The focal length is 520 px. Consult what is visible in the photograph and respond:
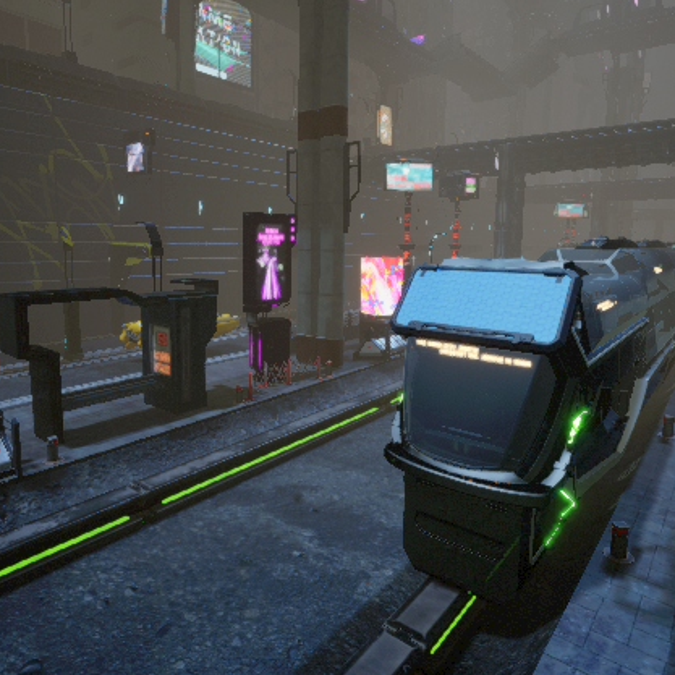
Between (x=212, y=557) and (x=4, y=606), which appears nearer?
(x=4, y=606)

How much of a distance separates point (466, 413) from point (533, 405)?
120 centimetres

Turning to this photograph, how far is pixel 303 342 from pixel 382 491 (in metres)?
9.45

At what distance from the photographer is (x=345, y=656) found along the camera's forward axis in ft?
26.6

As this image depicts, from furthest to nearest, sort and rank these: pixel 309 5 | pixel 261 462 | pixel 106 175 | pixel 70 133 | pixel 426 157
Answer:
pixel 426 157, pixel 106 175, pixel 70 133, pixel 309 5, pixel 261 462

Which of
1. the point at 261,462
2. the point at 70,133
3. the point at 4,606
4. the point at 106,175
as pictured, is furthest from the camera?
the point at 106,175

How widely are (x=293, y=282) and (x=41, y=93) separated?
67.9 feet

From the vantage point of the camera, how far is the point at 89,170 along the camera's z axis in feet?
83.2

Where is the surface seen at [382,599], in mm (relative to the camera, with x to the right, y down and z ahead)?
(756, 4536, 9386)

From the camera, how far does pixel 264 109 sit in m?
53.7

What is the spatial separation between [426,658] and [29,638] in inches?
239

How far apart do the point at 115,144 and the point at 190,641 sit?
83.7 ft

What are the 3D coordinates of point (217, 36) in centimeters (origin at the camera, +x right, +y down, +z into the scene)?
(-1041, -2609, 4273)

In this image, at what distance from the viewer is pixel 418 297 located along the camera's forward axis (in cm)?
846

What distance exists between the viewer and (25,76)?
2280cm

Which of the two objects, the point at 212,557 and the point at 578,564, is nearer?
the point at 578,564

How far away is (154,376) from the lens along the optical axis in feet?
51.5

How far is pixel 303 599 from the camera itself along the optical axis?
30.4 ft

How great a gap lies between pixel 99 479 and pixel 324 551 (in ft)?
18.4

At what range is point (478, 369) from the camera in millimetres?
9411

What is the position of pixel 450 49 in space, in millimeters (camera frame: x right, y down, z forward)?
(12547, -32344, 56913)

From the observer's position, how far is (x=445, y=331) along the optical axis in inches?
308

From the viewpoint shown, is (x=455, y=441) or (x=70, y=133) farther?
(x=70, y=133)
